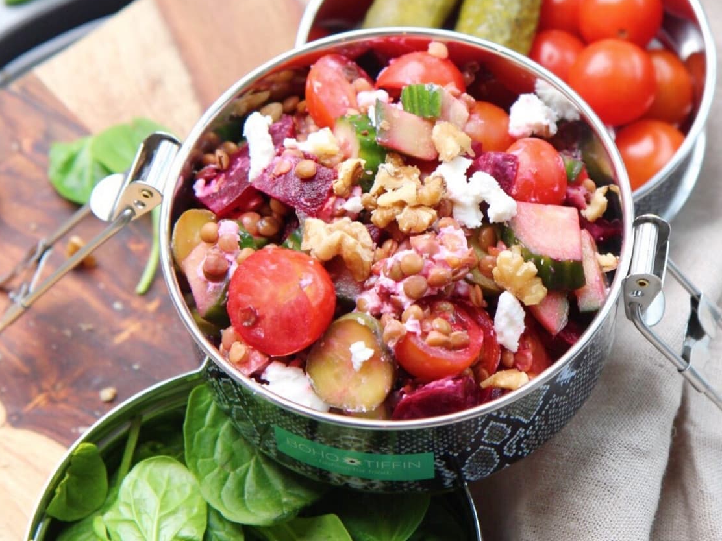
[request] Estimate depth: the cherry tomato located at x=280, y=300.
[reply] 0.360 metres
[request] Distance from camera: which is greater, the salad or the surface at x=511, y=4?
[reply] The surface at x=511, y=4
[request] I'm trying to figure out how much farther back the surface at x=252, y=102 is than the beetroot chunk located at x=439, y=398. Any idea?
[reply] 0.057 metres
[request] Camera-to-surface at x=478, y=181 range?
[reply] 0.370 metres
